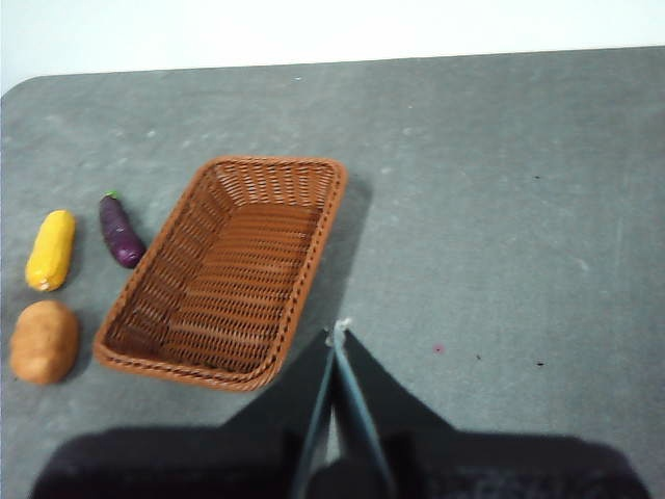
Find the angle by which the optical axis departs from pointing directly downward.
Approximately 40°.
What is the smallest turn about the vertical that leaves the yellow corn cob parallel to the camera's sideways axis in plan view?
Approximately 85°.
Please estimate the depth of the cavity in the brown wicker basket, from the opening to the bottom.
Approximately 5.6 cm.
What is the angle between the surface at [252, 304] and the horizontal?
Approximately 1°.
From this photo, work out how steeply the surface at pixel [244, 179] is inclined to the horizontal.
Approximately 75°.
